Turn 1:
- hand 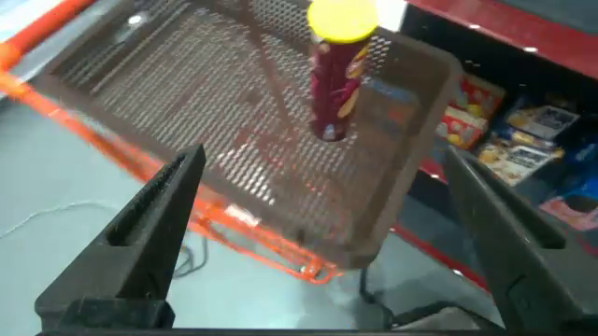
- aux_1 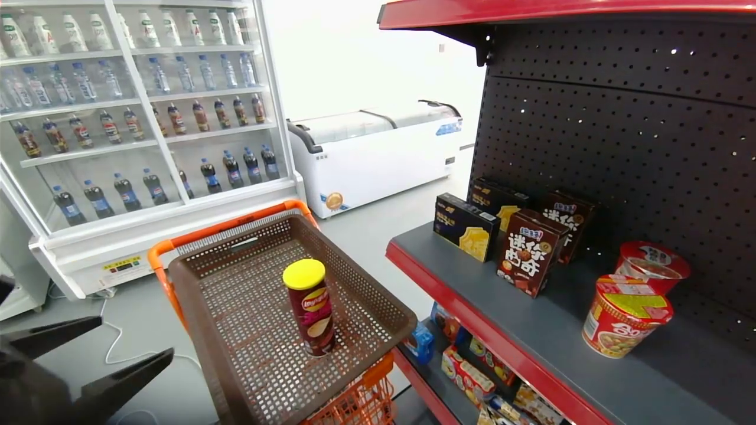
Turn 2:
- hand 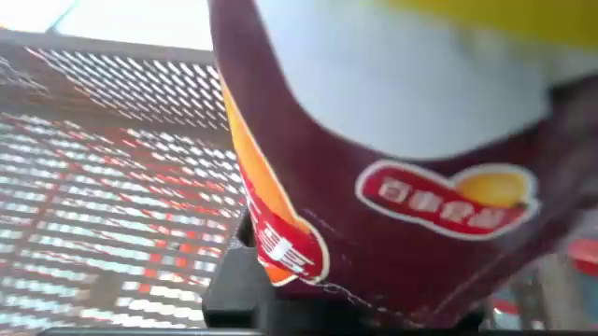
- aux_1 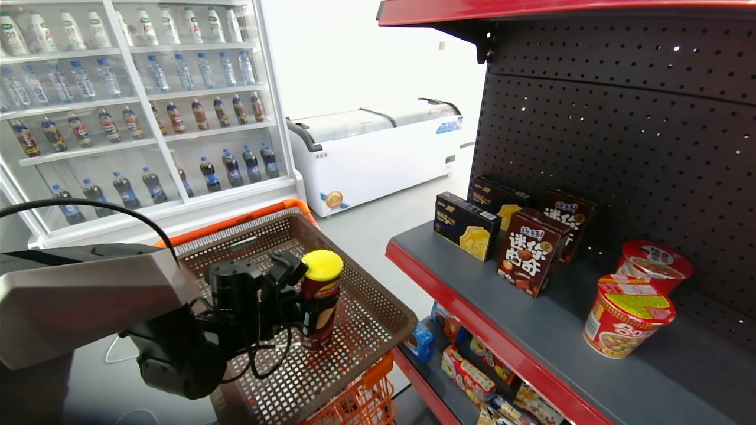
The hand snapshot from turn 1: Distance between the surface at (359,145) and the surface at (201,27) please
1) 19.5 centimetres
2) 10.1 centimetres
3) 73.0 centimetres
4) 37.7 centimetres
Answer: 4
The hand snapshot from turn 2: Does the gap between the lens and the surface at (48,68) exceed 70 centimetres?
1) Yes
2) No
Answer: 2
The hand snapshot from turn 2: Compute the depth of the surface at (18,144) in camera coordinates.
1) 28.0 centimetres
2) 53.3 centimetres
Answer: 1
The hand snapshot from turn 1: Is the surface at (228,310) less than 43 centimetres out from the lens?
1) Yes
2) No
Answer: 2
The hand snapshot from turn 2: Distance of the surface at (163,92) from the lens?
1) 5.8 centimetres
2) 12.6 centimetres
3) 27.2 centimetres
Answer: 3
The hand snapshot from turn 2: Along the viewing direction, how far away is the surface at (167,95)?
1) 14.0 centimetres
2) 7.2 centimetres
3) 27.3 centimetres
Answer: 3
